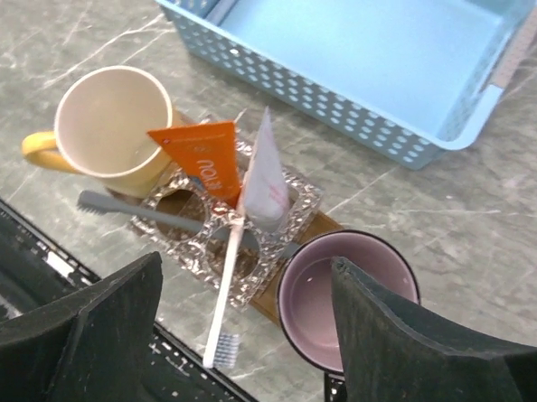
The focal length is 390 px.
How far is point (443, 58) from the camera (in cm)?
39.0
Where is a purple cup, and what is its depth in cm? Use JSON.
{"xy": [306, 307], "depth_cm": 32.1}
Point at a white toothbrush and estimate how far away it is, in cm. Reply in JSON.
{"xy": [221, 352], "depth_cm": 21.1}
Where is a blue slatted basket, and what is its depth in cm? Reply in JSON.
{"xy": [393, 68], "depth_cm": 39.1}
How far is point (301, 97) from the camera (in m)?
0.358
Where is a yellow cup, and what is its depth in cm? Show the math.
Pixel: (114, 106)
Opposite edges: (90, 175), (126, 67)
Span in pixels = √((126 - 90)² + (175 - 67)²) = 114 px
True span ≈ 7.9 cm
Distance from the camera = focal length × true span / span in pixels = 390 × 7.9 / 114 = 27.0 cm
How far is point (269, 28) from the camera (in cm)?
41.0
